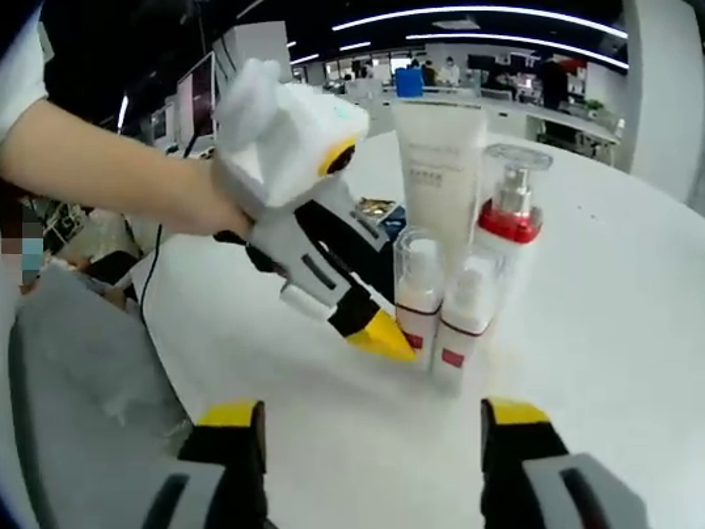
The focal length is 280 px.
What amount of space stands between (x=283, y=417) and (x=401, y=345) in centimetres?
11.5

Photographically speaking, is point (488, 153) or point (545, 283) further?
point (545, 283)

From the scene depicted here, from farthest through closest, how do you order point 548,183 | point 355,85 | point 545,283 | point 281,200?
point 355,85, point 548,183, point 545,283, point 281,200

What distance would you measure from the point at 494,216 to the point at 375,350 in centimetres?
11.0

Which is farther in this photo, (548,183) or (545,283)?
(548,183)

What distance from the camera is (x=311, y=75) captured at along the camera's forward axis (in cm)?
467.1

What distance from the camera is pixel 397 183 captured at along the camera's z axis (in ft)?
1.70

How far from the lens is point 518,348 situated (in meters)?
0.20

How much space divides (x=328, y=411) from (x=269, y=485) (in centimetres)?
7.8

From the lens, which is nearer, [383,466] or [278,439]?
[383,466]

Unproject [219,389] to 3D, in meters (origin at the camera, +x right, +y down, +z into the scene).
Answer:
(-0.127, 0.114, 0.216)

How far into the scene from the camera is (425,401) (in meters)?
0.19

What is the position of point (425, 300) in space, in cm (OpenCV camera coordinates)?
(4.1, 2.0, 14.9)

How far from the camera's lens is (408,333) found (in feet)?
0.56

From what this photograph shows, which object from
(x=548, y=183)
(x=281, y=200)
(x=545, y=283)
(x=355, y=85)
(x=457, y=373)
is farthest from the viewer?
(x=355, y=85)

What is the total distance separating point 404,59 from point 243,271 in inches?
224.78

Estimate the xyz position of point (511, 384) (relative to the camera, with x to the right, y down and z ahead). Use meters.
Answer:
(0.127, 0.096, 0.179)

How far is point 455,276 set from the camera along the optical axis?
13.6 centimetres

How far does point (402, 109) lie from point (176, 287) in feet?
1.27

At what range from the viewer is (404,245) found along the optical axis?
14.6cm

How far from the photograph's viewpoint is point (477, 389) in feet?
0.60

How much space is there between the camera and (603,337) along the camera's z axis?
182mm

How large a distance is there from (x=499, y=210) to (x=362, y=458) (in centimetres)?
18.7
